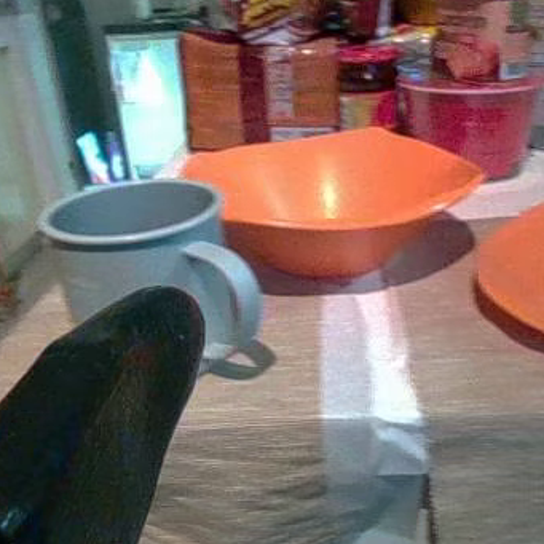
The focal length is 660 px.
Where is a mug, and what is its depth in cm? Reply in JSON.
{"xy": [142, 251], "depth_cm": 27.5}
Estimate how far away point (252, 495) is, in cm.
29.9
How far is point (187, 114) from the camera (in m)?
0.672
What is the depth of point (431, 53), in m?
0.595
